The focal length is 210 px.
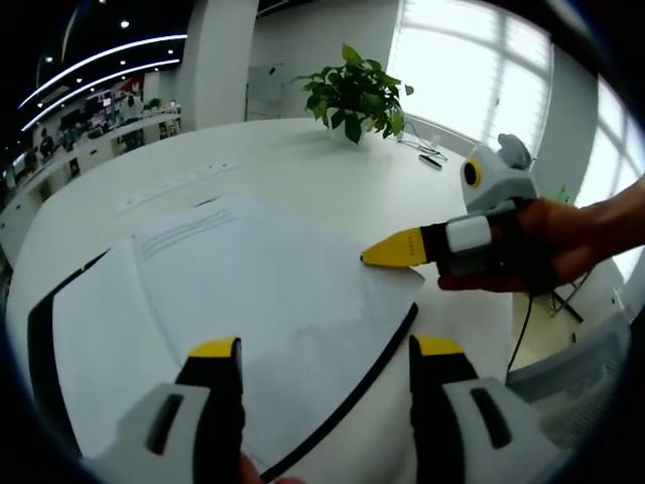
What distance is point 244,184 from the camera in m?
0.356

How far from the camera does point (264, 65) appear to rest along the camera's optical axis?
227.6 centimetres

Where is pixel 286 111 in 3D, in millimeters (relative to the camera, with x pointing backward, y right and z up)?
(-2575, -546, 1854)

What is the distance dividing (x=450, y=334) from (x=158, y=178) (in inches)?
22.74

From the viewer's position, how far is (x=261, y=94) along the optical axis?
2578mm

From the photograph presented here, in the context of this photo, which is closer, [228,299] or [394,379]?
[394,379]

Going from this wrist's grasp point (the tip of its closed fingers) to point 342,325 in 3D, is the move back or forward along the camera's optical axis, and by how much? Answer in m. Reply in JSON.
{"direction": "forward", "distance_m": 0.045}

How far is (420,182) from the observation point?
1.696 feet

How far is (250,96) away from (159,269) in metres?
3.632

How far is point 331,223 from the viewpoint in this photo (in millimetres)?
295

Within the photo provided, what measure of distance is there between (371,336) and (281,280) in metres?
0.094

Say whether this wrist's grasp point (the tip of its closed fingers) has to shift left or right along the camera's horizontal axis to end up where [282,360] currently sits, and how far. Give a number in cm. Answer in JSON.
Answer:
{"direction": "left", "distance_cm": 3.4}

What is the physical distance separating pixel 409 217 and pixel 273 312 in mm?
283

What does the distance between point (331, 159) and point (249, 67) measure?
3.457 m

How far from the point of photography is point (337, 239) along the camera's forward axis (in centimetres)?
27.0

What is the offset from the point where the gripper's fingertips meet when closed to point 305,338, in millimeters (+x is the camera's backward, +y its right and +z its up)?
(-35, -18, -15)

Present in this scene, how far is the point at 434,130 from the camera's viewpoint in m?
1.734

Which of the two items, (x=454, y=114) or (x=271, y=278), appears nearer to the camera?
(x=271, y=278)

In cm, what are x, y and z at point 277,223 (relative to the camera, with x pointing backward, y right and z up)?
(-26.2, -6.0, 2.4)

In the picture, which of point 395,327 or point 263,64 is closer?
point 395,327

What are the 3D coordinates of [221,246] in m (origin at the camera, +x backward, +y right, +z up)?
(-0.214, -0.114, -0.005)

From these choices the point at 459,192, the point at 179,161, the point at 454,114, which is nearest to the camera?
the point at 179,161

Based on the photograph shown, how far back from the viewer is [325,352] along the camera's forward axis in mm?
142

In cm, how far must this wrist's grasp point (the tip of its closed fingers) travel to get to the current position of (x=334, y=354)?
3.5

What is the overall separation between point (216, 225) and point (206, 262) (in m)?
0.066

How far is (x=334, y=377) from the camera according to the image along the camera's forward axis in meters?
0.127

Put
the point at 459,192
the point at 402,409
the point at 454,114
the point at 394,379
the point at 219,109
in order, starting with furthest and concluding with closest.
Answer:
the point at 219,109 > the point at 454,114 > the point at 459,192 > the point at 394,379 > the point at 402,409
